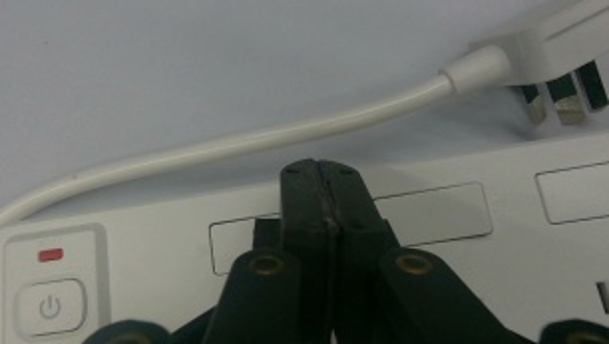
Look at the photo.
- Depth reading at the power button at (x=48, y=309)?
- The camera is 10.9 centimetres from the power button at (x=48, y=309).
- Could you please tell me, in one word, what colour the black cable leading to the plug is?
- White
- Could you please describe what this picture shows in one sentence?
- A black gripper is positioned over a white power strip with a power button and a small red rectangle, while a white cable and its plug lie beside it on a pale surface.
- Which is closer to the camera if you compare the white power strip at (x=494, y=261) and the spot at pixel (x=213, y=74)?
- The white power strip at (x=494, y=261) sits closer.
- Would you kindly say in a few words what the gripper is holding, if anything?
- Nothing; its jaws are closed.
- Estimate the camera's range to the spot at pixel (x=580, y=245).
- Depth: 11.2 centimetres.
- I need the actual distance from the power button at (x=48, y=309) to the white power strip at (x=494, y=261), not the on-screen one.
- Looks like 11.5 centimetres.
